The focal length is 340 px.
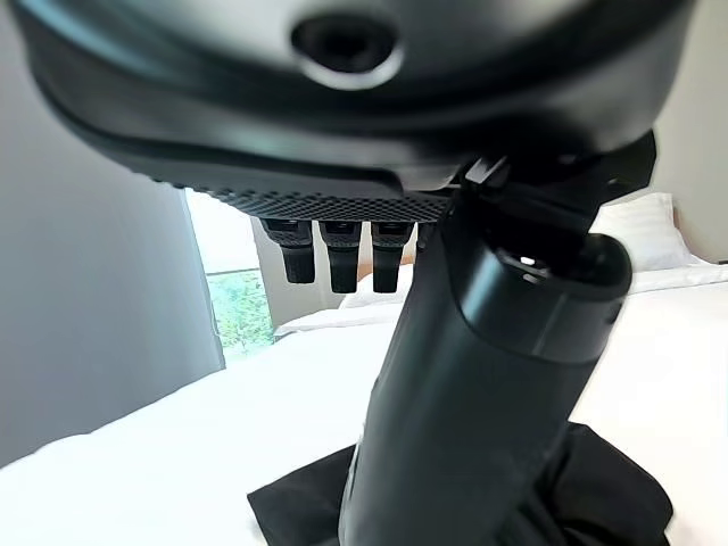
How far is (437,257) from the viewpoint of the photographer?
6.8 cm

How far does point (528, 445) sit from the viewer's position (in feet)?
0.222

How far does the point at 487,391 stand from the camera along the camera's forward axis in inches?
2.53

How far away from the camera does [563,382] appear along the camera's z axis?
0.207ft

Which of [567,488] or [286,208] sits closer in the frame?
[286,208]

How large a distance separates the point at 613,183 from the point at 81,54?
87mm

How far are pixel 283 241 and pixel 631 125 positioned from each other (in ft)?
0.377

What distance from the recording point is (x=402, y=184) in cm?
6.6

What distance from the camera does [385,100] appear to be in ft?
0.170

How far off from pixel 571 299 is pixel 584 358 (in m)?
0.014

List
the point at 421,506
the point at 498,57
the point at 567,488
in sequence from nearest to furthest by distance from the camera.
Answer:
the point at 498,57 → the point at 421,506 → the point at 567,488

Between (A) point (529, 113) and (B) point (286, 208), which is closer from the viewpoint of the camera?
(A) point (529, 113)

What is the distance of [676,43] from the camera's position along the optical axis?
0.047 meters

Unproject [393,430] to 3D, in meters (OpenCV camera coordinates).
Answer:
(0.003, 0.032, 0.077)

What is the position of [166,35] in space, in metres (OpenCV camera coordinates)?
(-0.029, -0.034, 0.047)

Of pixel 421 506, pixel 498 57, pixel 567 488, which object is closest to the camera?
pixel 498 57

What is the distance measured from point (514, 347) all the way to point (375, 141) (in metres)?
0.042

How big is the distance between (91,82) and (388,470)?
9.0 centimetres

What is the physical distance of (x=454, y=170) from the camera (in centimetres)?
6.2

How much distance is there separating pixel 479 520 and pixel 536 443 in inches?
0.97

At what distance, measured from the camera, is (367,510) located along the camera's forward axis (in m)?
0.088

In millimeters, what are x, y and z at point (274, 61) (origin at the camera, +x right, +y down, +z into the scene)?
(-15, -32, 49)
